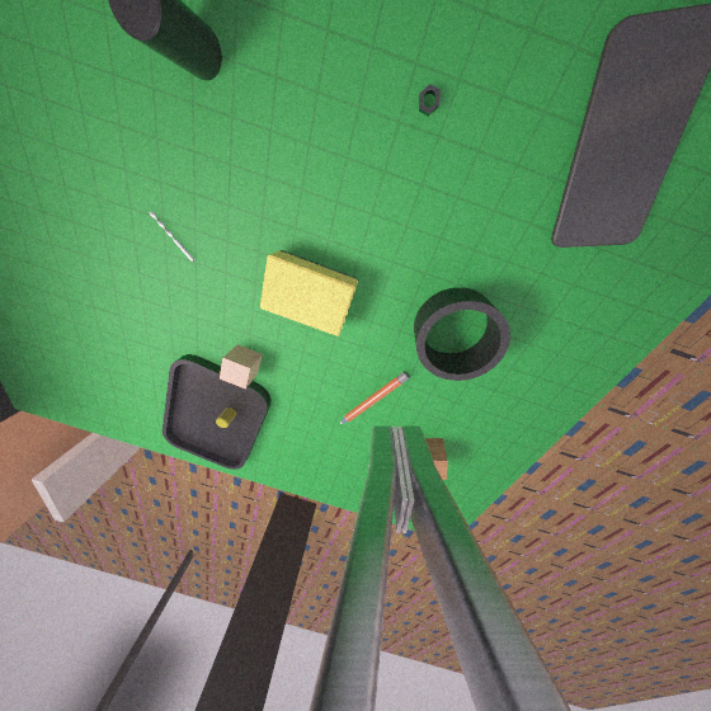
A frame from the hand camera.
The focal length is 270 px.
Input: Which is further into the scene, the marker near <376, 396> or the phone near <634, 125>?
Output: The marker.
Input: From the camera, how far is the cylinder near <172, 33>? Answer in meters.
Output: 0.182 m.
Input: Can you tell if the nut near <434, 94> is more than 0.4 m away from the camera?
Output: No.
